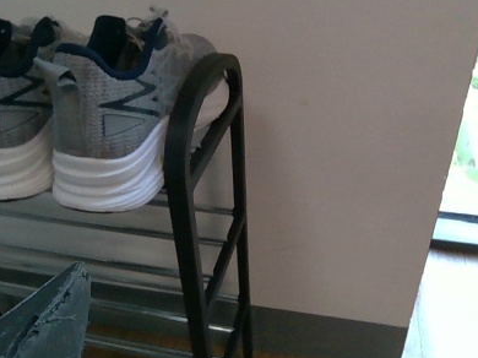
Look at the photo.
end effector lateral offset to the grey knit sneaker at <114, 85>:
4.0 inches to the left
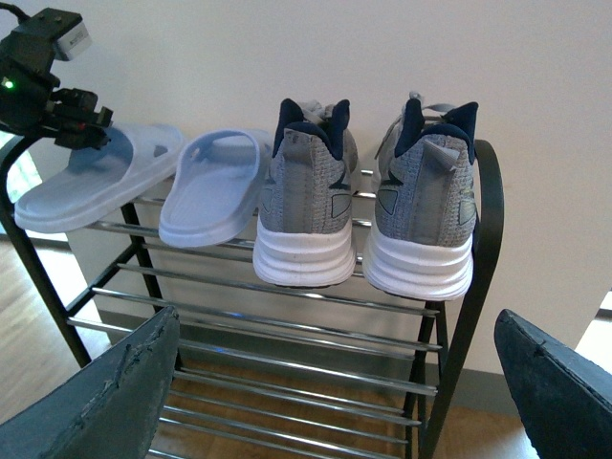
end effector lateral offset to the grey knit sneaker at <304, 246>:
0.4 inches to the left
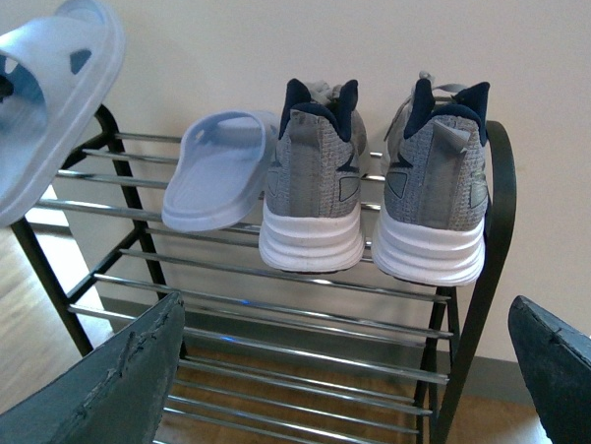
end effector lateral offset to the grey knit sneaker at <311, 233>:
0.4 inches to the left
